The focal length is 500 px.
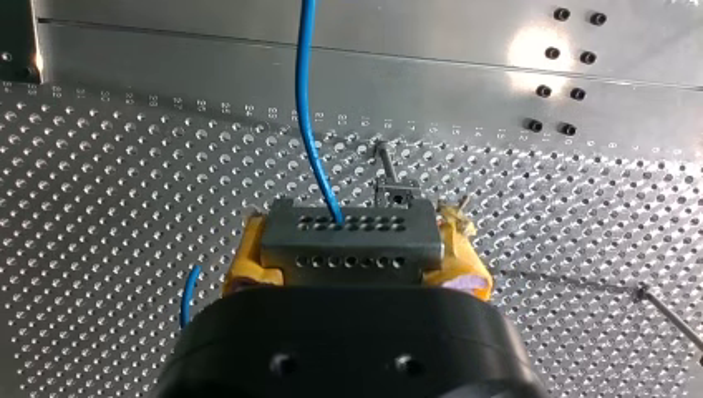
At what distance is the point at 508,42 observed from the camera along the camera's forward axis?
430mm

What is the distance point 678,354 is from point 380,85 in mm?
449

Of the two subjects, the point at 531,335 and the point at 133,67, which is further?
the point at 531,335

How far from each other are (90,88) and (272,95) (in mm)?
159

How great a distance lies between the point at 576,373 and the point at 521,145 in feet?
0.924

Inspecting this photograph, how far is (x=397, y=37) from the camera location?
0.428 metres

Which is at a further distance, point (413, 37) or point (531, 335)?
point (531, 335)

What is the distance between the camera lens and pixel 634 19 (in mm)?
423

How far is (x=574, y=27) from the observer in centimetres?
42.5

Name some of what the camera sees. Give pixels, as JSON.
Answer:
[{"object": "blue cable", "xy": [305, 100]}, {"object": "grey connector", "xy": [349, 237]}]

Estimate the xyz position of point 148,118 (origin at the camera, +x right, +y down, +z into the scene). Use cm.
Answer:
(-18.5, -8.5, 45.1)

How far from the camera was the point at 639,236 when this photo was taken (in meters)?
0.501

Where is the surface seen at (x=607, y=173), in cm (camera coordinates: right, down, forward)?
(24.2, -3.8, 47.7)

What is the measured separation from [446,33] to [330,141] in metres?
0.137

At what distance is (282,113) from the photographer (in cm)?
45.2

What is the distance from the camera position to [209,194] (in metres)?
0.479

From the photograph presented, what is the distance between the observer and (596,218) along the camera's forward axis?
49.4 cm
